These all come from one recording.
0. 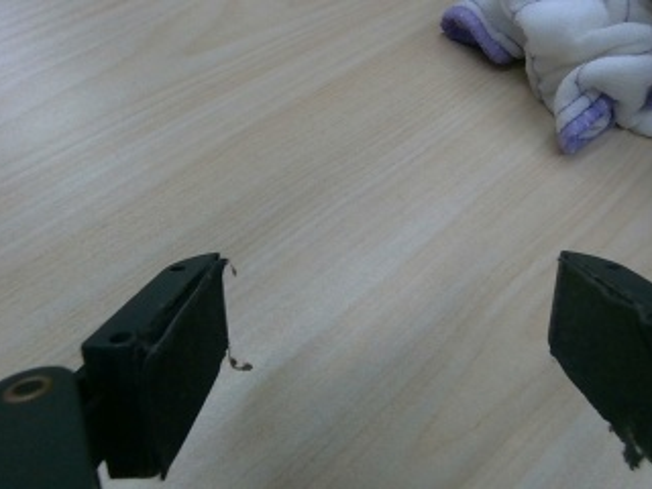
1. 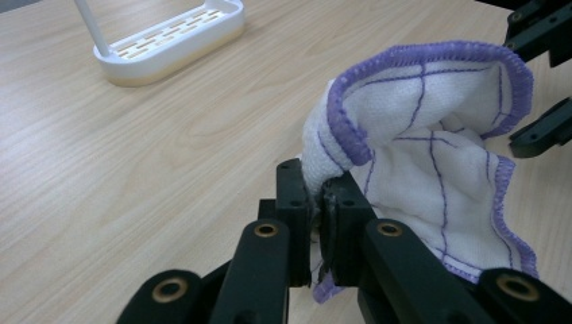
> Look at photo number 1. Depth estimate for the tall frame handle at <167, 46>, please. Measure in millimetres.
268 millimetres
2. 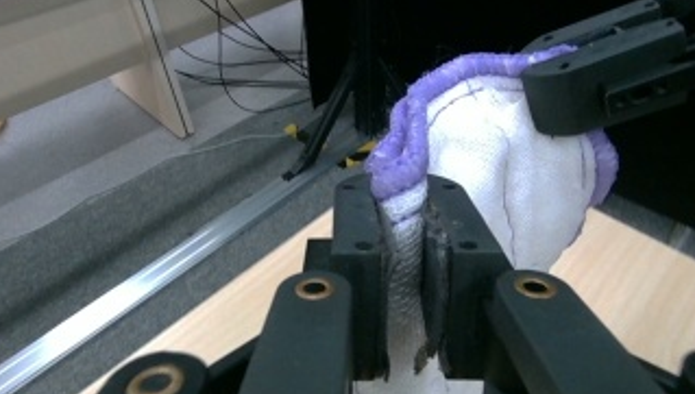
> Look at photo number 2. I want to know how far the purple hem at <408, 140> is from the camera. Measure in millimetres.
106 millimetres
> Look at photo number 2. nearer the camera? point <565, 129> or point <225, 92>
Point <565, 129>
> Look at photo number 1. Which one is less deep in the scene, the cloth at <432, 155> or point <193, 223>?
The cloth at <432, 155>
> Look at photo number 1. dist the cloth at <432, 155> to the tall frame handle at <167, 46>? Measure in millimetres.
244 millimetres
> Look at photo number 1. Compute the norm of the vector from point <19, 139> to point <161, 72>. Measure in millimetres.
121 millimetres
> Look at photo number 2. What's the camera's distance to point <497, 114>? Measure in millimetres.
123 millimetres
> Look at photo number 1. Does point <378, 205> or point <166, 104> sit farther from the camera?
Point <166, 104>
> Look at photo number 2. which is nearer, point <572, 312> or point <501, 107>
Point <572, 312>
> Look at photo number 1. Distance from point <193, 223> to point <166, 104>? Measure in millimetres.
122 millimetres
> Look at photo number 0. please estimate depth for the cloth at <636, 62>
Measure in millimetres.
156 millimetres
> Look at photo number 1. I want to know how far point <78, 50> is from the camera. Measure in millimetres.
305 millimetres
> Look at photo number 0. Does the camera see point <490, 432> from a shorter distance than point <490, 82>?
Yes
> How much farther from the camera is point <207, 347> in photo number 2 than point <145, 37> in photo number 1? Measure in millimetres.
131 millimetres
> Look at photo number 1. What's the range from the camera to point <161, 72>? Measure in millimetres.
271 millimetres
